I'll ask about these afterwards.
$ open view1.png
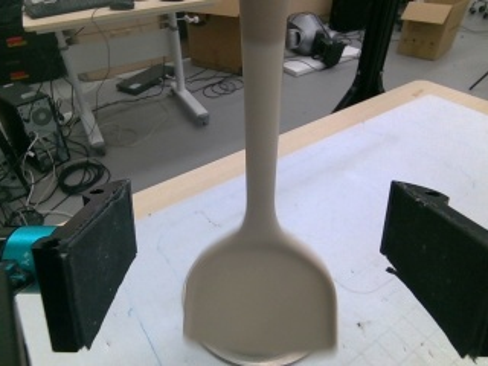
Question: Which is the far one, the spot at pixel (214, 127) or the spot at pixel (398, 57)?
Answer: the spot at pixel (398, 57)

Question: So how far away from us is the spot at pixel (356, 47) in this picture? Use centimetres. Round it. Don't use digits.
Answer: two hundred seventy-six centimetres

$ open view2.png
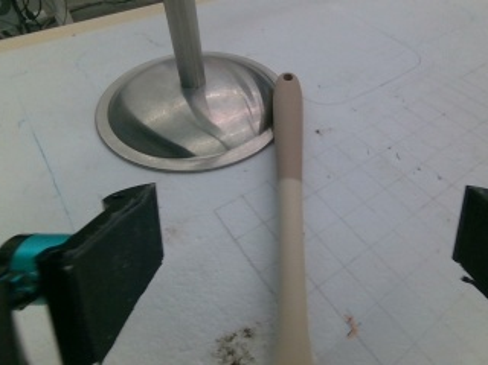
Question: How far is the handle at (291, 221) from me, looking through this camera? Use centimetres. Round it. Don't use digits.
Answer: nineteen centimetres

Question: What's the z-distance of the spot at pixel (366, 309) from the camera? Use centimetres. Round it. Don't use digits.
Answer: sixteen centimetres

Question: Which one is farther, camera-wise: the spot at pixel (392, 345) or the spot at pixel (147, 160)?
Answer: the spot at pixel (147, 160)

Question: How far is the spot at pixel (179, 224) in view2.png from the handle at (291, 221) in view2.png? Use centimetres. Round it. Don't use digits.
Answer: seven centimetres

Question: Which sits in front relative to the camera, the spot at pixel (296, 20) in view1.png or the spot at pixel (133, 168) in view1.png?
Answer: the spot at pixel (133, 168) in view1.png

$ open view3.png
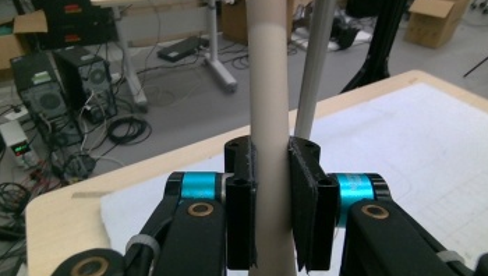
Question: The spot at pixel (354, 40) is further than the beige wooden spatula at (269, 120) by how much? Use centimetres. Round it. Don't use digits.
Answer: two hundred fifty-seven centimetres

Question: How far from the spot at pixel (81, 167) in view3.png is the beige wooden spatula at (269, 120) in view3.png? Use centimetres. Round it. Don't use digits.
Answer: one hundred forty-five centimetres

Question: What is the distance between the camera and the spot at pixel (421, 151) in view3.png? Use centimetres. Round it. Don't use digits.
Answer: fifty-seven centimetres

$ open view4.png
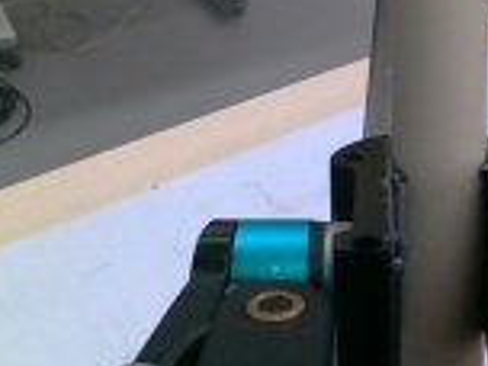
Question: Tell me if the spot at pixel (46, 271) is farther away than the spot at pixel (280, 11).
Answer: no

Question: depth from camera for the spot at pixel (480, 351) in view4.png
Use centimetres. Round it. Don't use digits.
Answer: ten centimetres

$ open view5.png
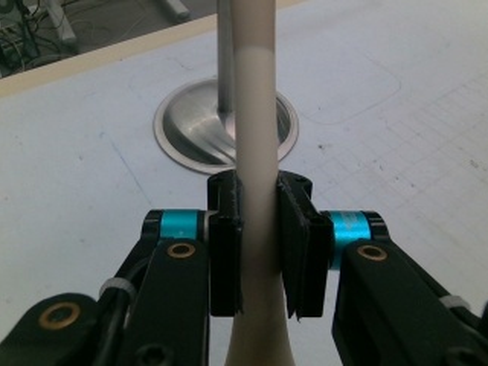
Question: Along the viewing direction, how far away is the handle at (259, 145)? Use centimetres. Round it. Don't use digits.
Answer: ten centimetres

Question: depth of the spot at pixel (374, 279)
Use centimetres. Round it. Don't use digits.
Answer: six centimetres

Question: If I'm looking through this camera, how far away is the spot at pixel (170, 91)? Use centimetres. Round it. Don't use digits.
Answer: thirty-seven centimetres

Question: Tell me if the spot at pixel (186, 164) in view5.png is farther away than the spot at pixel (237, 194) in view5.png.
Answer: yes

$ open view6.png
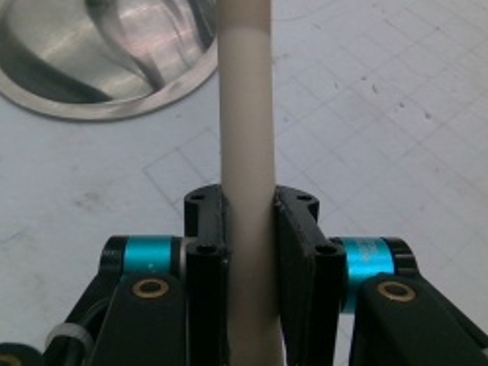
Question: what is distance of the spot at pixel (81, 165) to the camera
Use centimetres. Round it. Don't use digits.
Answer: twenty centimetres

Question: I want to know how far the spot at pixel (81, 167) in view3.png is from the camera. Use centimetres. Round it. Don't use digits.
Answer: one hundred thirty-four centimetres

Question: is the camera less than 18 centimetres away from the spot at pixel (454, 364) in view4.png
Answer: yes

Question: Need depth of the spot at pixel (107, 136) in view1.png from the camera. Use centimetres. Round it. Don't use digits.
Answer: one hundred seventy-five centimetres

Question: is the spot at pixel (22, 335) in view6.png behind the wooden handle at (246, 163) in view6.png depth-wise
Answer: yes

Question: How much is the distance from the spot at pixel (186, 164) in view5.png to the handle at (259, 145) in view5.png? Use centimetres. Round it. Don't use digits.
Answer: twenty-one centimetres

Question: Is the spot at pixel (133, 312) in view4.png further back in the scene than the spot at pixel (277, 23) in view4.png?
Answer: no

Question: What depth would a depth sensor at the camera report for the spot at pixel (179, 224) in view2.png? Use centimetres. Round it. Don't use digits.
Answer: twenty centimetres

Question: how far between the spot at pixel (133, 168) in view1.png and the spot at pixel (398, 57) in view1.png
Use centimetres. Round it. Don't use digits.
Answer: two hundred thirty centimetres

